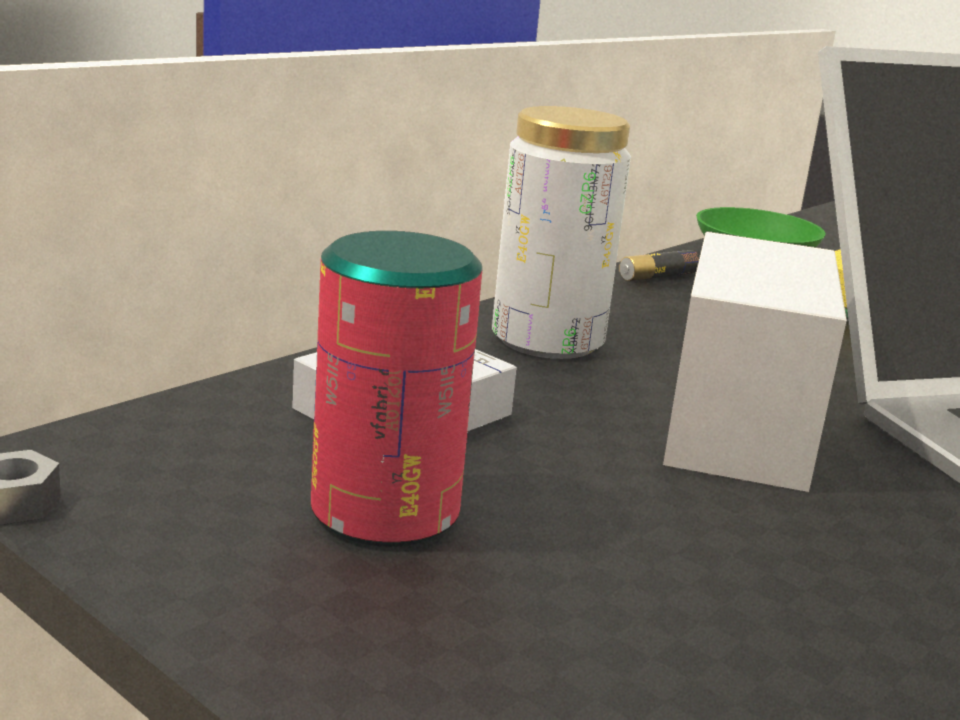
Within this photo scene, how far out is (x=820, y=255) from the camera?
0.641 m

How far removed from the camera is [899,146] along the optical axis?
695mm

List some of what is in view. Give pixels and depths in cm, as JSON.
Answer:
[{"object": "box", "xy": [757, 361], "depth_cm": 55.8}, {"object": "battery", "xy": [659, 265], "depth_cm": 87.6}]

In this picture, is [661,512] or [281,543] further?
[661,512]

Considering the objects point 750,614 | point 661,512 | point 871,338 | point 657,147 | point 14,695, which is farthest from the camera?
point 657,147

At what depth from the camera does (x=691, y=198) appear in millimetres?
1541

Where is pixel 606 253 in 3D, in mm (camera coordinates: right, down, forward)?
(75, -63, 694)

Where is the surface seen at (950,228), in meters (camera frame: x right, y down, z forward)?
(0.283, -0.079, 0.699)

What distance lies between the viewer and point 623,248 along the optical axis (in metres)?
1.454

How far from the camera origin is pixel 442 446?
48.1 cm

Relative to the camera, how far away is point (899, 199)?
2.263 feet

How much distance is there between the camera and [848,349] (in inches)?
30.57

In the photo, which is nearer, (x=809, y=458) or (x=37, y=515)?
(x=37, y=515)

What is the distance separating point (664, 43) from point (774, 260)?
825 millimetres

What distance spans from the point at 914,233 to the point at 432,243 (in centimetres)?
34.4

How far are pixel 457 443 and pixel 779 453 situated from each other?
0.177 meters

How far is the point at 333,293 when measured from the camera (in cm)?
45.9
